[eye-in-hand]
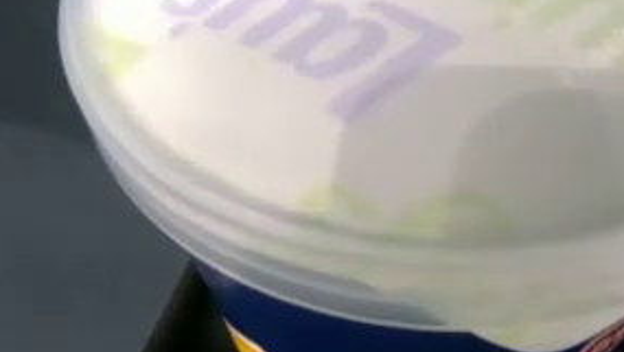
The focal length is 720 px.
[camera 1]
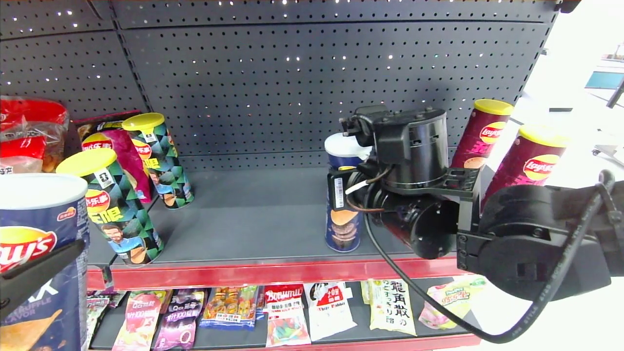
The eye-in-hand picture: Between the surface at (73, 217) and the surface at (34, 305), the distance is 0.040 m.
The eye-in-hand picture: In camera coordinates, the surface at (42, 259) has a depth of 0.293 m.
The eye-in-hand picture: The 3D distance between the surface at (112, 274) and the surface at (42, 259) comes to 0.030 m.
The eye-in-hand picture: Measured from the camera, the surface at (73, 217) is 0.304 m away.
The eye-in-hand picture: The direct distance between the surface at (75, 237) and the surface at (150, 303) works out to 0.045 m.
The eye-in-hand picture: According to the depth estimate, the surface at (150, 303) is 0.281 m from the camera.
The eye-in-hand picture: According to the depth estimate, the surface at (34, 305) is 0.282 m from the camera.
